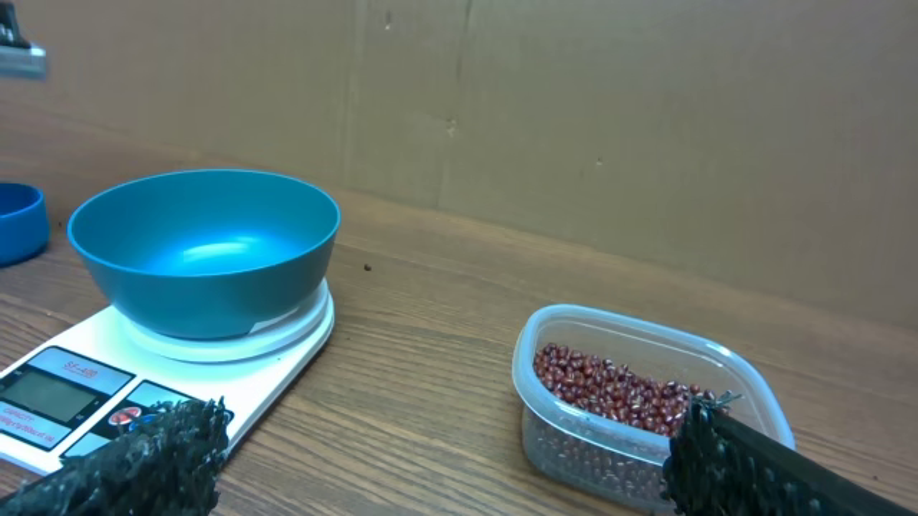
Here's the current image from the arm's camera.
### Should the gripper move to the right or to the left in order to pull away from the blue bowl @ column 202, row 242? Answer in JSON.
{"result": "right"}

### Hey, the place where the blue bowl @ column 202, row 242 is: how would the white scale @ column 83, row 386 have to move to get there, in the camera's left/right, up/down and forward/back? Measure in m. Use signs: + is right and down and forward. Answer in JSON.
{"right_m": 0.015, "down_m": -0.090, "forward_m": 0.107}

### Suppose the gripper slides to the right. Is it moving away from the display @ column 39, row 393? Answer in JSON.
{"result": true}

### With respect to the blue bowl @ column 202, row 242, does the display appear down or up in the frame? Answer in JSON.
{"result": "down"}

